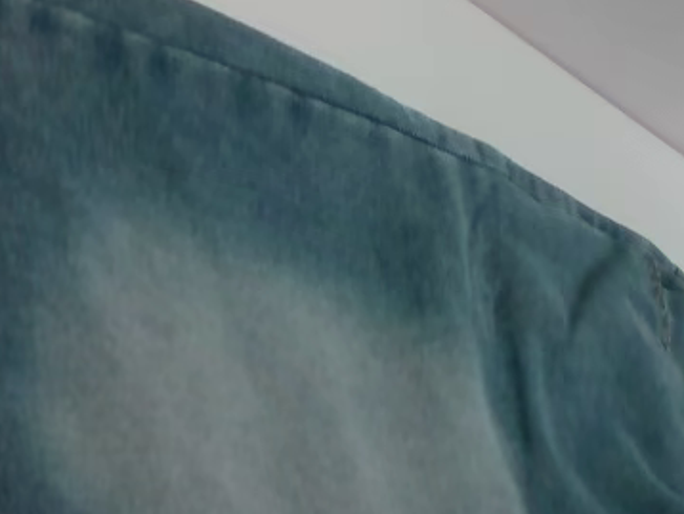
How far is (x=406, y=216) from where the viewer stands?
0.350 m

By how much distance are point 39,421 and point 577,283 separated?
0.800 ft

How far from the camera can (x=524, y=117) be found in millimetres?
460

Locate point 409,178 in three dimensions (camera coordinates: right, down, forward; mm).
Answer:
(21, -24, 360)

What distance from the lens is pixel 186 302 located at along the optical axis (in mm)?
264

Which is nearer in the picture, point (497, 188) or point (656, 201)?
point (497, 188)

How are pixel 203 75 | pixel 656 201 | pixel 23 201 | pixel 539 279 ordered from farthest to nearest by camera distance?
1. pixel 656 201
2. pixel 539 279
3. pixel 203 75
4. pixel 23 201

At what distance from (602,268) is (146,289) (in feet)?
0.750

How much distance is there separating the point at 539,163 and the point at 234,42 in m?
0.177

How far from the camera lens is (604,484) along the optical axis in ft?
1.256

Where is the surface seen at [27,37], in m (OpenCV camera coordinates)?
(-0.068, -0.048, 0.257)

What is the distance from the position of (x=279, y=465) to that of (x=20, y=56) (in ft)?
0.351

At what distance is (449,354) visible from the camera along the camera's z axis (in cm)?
34.0

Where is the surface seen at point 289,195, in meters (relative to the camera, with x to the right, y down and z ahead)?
(-0.014, -0.016, 0.310)

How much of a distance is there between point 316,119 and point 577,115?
8.12 inches

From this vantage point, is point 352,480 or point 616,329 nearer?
point 352,480

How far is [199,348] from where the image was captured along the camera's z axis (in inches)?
10.29

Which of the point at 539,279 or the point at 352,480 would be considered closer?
the point at 352,480

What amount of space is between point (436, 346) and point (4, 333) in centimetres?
14.7

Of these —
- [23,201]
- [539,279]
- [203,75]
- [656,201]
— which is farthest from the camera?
[656,201]

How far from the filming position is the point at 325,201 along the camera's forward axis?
321mm

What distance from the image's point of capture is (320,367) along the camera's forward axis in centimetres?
29.2

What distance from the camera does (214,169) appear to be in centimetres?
29.0
